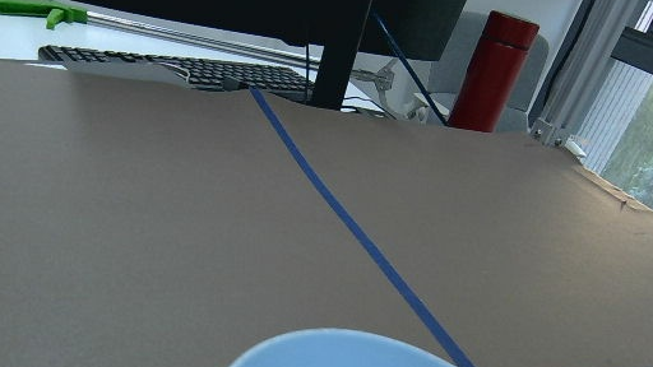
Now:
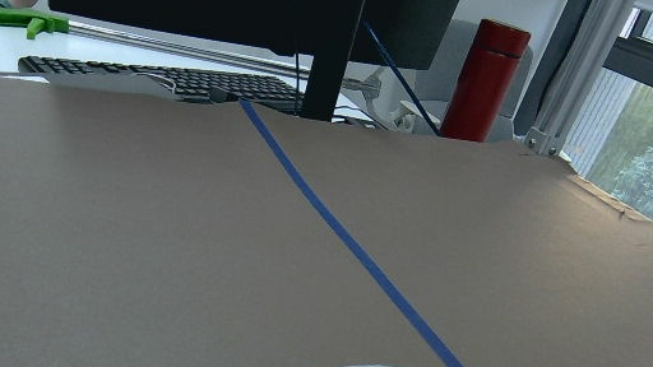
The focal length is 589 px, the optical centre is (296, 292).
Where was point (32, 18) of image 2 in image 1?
[52, 8]
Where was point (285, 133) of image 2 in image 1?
[293, 120]
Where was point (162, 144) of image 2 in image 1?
[174, 129]
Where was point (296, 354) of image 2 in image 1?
[292, 322]
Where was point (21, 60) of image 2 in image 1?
[40, 49]
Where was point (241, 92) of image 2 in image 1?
[254, 82]
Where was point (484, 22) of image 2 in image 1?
[493, 13]
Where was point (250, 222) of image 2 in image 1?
[255, 202]
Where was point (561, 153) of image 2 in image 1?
[569, 145]
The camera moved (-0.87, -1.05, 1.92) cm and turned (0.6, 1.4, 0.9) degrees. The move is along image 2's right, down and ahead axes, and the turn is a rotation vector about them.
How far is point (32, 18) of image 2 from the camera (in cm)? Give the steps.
In image 1: (52, 8)
Lens distortion: small
Corrected for the turn = (52, 8) rotated by (-0.6, -1.4, -0.9) degrees = (32, 17)
Disparity in y = 17 - 18 = -1 px, too small to triangulate
Depth ≈ 92.2 cm
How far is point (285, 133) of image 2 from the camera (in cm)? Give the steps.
In image 1: (293, 120)
Lens distortion: small
Corrected for the turn = (293, 120) rotated by (-0.6, -1.4, -0.9) degrees = (276, 127)
Disparity in x = 276 - 285 = -9 px, too small to triangulate
Depth ≈ 52.5 cm
